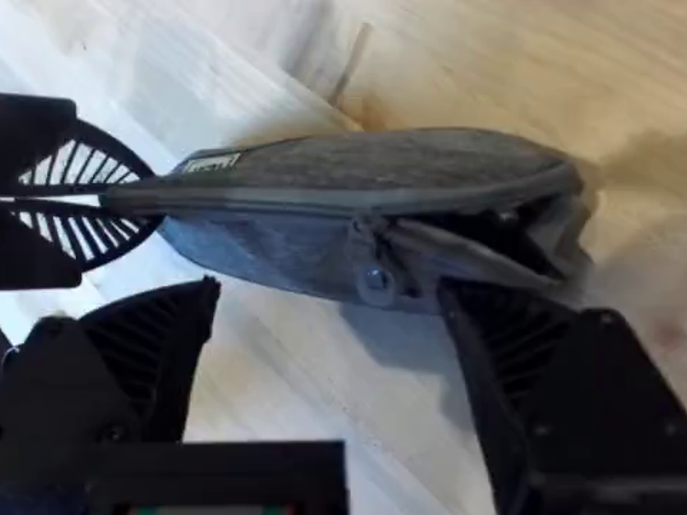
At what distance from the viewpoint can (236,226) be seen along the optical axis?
225 millimetres

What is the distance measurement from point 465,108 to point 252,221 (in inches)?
4.75

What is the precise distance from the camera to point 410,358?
287mm

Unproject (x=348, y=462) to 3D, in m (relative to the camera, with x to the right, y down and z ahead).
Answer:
(0.003, 0.122, 0.313)

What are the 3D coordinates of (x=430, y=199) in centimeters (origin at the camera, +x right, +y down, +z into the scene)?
(3.3, -2.2, 20.2)

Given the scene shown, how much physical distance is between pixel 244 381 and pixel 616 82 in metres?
0.270

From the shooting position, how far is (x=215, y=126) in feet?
1.098

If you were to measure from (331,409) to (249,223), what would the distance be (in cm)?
14.7

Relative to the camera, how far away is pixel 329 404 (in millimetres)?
317

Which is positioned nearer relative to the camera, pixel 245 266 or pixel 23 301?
pixel 245 266

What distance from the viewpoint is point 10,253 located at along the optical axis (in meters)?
0.217

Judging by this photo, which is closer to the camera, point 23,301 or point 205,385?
point 205,385

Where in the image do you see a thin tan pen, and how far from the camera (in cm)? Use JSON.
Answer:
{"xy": [358, 45], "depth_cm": 28.0}

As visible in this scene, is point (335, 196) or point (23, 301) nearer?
point (335, 196)

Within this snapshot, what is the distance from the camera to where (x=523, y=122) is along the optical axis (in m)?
0.246

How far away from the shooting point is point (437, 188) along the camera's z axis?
0.204 meters

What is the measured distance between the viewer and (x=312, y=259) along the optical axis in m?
0.214
